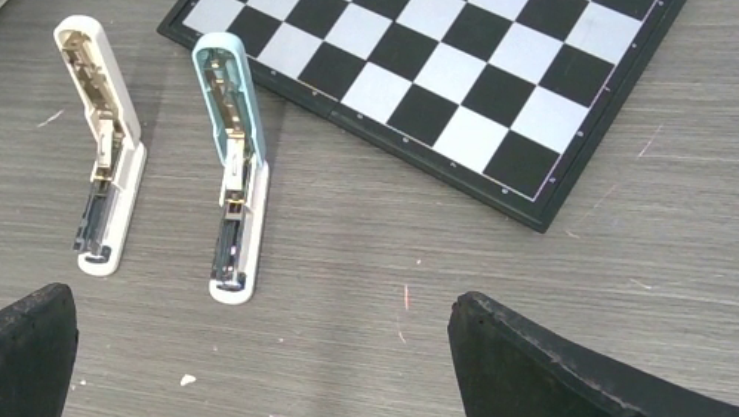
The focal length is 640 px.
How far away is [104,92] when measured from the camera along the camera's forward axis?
412 mm

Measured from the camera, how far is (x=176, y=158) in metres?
0.463

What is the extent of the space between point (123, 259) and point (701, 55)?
1.361ft

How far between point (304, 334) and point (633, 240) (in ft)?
0.696

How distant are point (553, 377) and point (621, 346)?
12.91 inches

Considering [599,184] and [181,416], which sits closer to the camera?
[181,416]

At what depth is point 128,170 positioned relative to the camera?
44.7cm

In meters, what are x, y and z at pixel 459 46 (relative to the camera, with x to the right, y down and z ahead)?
(0.059, -0.110, 0.451)

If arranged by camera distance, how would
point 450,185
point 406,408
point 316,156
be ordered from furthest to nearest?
point 316,156 → point 450,185 → point 406,408

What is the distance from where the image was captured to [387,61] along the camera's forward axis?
1.483 feet

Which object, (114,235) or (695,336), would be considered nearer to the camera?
(695,336)

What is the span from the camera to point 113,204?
0.438m

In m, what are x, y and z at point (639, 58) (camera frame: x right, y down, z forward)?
(0.169, -0.095, 0.439)

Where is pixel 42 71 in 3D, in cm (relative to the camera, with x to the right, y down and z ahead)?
(-27.0, -11.4, 49.8)

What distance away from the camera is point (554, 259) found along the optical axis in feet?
1.376

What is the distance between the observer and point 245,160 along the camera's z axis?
418 millimetres

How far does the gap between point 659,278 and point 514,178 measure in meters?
0.104

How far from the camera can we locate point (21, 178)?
46.7 centimetres

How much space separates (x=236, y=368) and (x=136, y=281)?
0.096 meters

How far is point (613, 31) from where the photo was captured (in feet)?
1.464

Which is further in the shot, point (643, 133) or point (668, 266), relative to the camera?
point (643, 133)

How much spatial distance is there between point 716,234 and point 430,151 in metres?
0.177

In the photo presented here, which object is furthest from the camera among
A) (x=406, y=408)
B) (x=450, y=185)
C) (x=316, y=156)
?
(x=316, y=156)
